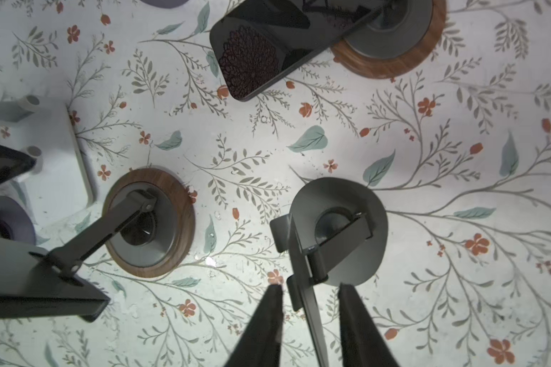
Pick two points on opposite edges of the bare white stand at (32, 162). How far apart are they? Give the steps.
Physical size ~ 12.2 cm
Opposite edges: (32, 95), (32, 221)
Size in the image = 221 - 95 = 126 px
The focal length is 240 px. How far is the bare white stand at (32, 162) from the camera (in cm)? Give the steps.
Distance = focal length * physical size / size in the image = 240 * 12.2 / 126 = 23.2 cm
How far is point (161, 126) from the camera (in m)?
0.22
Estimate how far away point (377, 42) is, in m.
0.19
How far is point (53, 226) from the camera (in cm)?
24.3
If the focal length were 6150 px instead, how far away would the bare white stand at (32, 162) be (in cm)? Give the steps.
Distance = focal length * physical size / size in the image = 6150 * 12.2 / 126 = 595.5 cm
